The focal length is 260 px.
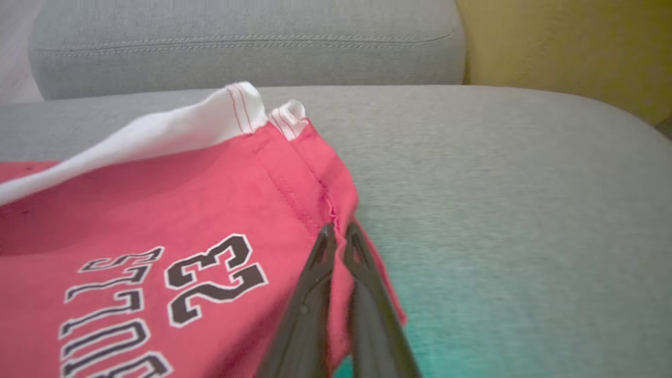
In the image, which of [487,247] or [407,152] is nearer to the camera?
[487,247]

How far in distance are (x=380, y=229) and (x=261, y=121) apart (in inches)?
3.72

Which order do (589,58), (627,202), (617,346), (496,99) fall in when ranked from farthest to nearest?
(589,58) → (496,99) → (627,202) → (617,346)

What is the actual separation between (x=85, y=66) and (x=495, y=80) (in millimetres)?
495

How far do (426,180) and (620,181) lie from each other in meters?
0.133

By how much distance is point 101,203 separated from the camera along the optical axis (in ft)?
0.404

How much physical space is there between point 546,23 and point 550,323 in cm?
31.4

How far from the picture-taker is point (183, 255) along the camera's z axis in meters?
0.110

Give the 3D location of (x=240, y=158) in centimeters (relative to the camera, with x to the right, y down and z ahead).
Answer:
(-5.3, -2.8, 14.2)

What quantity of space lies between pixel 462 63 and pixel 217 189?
1.169ft

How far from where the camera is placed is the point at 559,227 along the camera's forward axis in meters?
0.138

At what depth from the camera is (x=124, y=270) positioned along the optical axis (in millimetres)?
105

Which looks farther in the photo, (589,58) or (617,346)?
(589,58)

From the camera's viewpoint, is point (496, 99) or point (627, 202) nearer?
point (627, 202)

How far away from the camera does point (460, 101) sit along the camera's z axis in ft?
0.644

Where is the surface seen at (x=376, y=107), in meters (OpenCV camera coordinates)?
(0.028, -0.073, 0.185)

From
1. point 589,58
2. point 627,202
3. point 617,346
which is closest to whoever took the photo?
point 617,346

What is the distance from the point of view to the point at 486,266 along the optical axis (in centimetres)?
12.4

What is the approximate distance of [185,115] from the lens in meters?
0.135

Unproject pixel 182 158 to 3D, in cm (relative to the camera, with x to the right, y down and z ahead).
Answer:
(-8.3, -2.8, 13.9)

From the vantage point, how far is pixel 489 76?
1.101ft

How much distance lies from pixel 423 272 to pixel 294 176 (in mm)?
77

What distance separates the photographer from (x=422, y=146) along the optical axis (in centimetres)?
16.3
